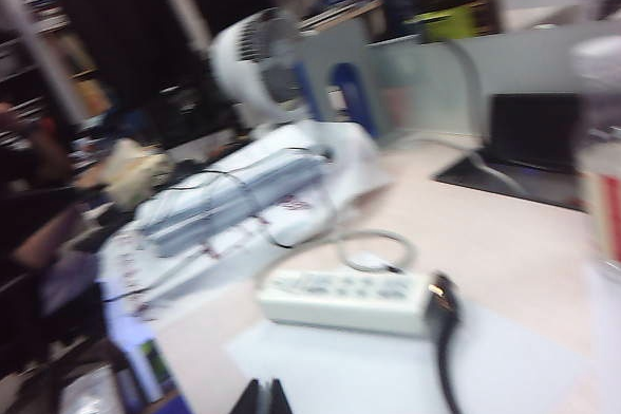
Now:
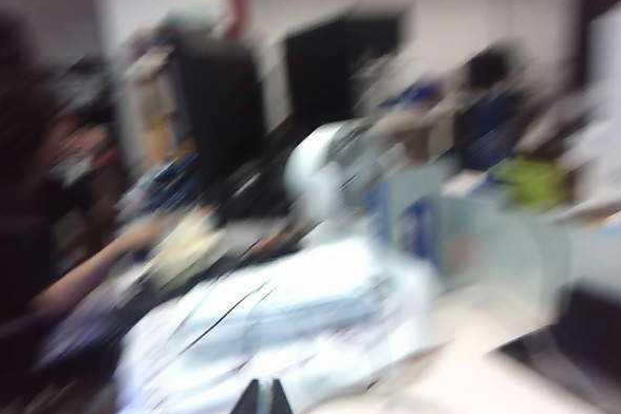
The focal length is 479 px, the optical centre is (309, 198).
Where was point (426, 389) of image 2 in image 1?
[371, 228]
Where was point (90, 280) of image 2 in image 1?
[56, 234]
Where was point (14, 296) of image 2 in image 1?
out of view
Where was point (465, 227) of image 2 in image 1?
[394, 83]
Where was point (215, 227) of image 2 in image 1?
[163, 152]
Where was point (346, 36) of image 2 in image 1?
out of view
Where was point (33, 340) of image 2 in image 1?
[21, 305]
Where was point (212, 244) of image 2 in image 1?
[158, 163]
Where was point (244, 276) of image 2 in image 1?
[190, 180]
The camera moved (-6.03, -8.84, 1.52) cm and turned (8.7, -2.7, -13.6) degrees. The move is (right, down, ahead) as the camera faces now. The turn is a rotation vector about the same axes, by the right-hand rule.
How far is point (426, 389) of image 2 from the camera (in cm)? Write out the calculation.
Same point in image 1: (371, 228)
Lens distortion: small
Corrected for the turn = (371, 228) rotated by (-8.7, 2.7, 13.6) degrees = (378, 319)
Shift in y = 319 - 389 = -70 px
Pixels from centre = 319 - 198 = 121 px
Depth = (focal length * move down - pixels from centre * move ahead) / shift = (479 * (-8.84) - 121 * 1.52) / (-70) = (-4234.36 - 183.92) / (-70) = -4418.28 / (-70) = 63.1 cm
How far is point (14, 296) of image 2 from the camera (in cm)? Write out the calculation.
Same point in image 1: out of view, so can't triangulate
Depth ≈ 138.8 cm
